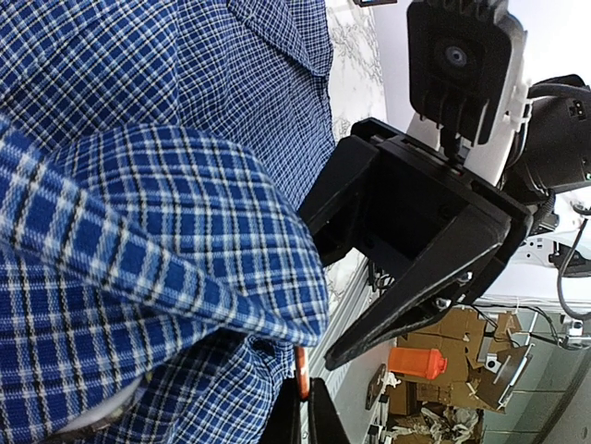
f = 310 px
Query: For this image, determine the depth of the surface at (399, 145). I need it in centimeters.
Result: The camera is 13.3 cm from the surface at (399, 145).
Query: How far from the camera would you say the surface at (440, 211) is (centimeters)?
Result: Roughly 12.4 cm.
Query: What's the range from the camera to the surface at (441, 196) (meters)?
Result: The surface at (441, 196) sits about 0.120 m away.
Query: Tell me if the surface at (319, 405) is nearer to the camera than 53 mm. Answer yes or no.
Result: No
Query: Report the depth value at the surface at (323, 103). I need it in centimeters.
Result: It's roughly 30.7 cm from the lens.
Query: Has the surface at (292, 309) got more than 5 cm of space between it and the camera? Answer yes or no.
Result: Yes
